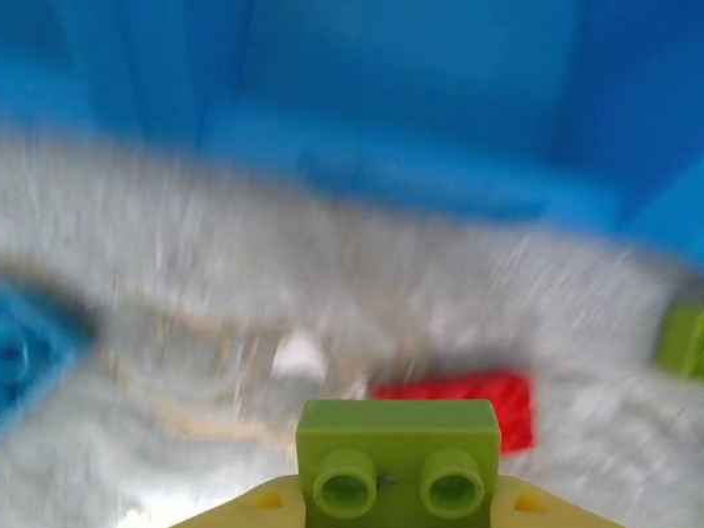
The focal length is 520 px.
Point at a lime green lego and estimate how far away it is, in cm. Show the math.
Pixel: (399, 474)
Opposite edges: (307, 516), (488, 516)
Size in the image = 488 − 307 = 181 px
Actual size ≈ 2.6 cm
Distance from the camera = focal length × actual size / size in the image = 520 × 2.6 / 181 = 7.5 cm
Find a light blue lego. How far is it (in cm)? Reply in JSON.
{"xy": [21, 341], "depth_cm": 16.5}
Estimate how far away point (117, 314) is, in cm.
19.0
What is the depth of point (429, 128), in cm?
20.1
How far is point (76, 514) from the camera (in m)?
0.20
